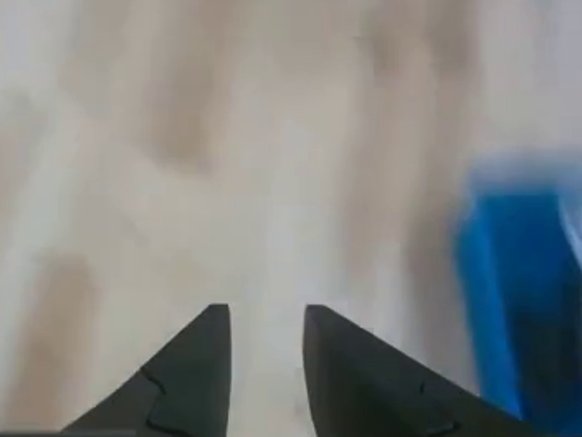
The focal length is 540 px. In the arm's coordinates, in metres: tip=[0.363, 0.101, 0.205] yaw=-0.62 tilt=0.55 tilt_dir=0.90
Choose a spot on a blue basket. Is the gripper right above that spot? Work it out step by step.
Blue basket: at (572, 303)
Going straight down, the gripper lands at: (223, 333)
Error right in the picture ~ 0.198 m
Error up in the picture ~ 0.016 m
Picture right, in the arm's axes = (cos(yaw), sin(yaw)) = (cos(-0.62), sin(-0.62)) = (0.814, -0.581)
Picture up, in the arm's axes = (-sin(yaw), cos(yaw)) = (0.581, 0.814)
Move = error right * picture right + error up * picture up = 0.198 * (0.814, -0.581) + 0.016 * (0.581, 0.814) = (0.170, -0.102) m
New position = tip + move = (0.363, 0.101) + (0.170, -0.102) = (0.533, -0.001) m
Distance to move = sqrt(0.170**2 + (-0.102)**2) = 0.198 m
Lined up (within 0.02 m)? 0.198 >= 0.02, so no
